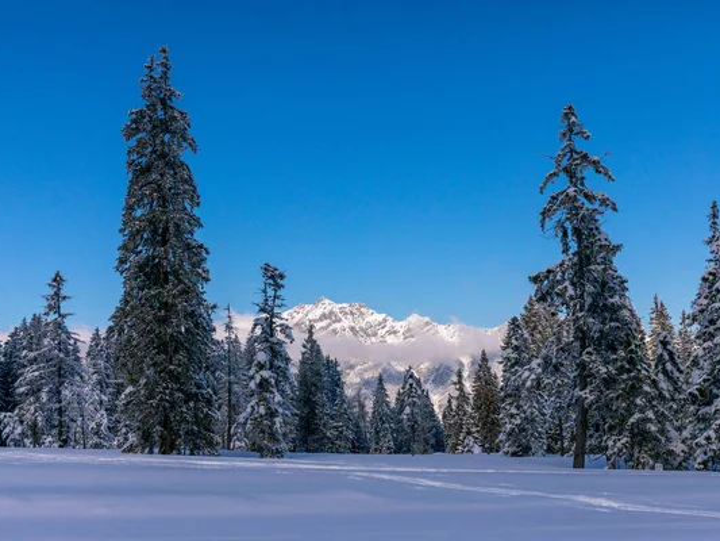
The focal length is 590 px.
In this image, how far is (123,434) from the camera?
49.2m

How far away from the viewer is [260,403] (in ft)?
129

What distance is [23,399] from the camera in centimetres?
4812

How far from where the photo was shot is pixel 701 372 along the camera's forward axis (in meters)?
26.7

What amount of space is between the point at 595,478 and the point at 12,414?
2030 inches

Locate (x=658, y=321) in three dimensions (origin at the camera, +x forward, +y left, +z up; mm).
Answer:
(63448, -32046, -5441)

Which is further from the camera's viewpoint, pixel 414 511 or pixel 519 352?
pixel 519 352

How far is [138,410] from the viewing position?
78.3 ft

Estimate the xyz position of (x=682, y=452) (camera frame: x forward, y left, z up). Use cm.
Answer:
(2642, -1442, -812)

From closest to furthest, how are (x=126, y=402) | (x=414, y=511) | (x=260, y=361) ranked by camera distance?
1. (x=414, y=511)
2. (x=126, y=402)
3. (x=260, y=361)

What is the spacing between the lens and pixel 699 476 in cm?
1799

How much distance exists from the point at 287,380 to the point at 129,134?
23356 millimetres

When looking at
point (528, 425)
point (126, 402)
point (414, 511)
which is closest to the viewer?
point (414, 511)

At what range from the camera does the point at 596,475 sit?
59.0 feet

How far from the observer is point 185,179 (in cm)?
2528

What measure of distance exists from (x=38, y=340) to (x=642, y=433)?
47966 millimetres

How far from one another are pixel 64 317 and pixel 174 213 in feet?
84.7

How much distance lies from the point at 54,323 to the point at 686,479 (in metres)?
42.4

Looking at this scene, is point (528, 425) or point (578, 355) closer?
point (578, 355)

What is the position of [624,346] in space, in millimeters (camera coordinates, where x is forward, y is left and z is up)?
(26467, -11864, -3422)

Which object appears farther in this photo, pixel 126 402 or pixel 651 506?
pixel 126 402

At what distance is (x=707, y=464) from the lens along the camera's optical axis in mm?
25664

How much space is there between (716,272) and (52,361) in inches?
1719
